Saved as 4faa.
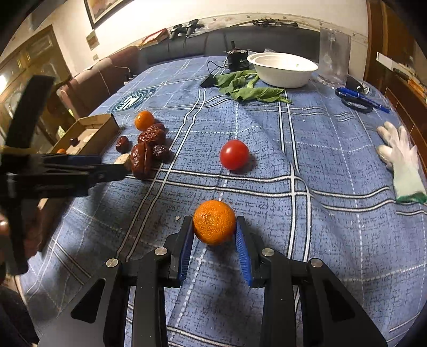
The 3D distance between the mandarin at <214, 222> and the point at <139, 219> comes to 4 inches.
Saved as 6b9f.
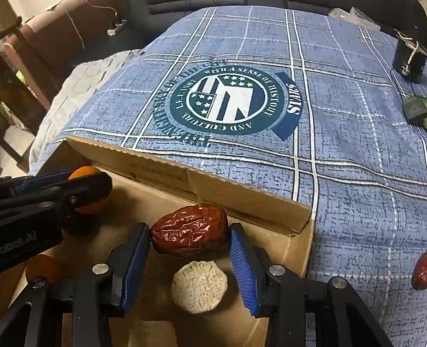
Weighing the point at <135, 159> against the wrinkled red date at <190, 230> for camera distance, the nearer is the wrinkled red date at <190, 230>.
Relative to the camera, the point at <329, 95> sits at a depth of 8 inches.
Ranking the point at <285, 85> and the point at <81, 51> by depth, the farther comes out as the point at <81, 51>.
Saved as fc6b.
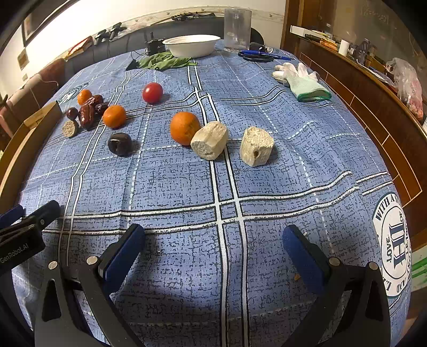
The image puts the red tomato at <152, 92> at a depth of 7 inches.
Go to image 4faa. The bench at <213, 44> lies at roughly 36 inches from the camera.
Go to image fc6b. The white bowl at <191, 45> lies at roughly 11 inches from the camera.
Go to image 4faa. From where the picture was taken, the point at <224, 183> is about 6 inches away.
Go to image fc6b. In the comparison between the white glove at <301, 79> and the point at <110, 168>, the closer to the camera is the point at <110, 168>.
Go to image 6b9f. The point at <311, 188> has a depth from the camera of 6 inches.
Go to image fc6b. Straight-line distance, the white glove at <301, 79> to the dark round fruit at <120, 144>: 11 inches.
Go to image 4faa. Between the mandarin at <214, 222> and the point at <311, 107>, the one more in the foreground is the mandarin at <214, 222>.
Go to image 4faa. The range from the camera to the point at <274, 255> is 3 inches.
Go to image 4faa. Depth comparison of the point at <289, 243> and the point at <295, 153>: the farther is the point at <295, 153>.
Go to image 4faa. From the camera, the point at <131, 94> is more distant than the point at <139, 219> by 10 inches.
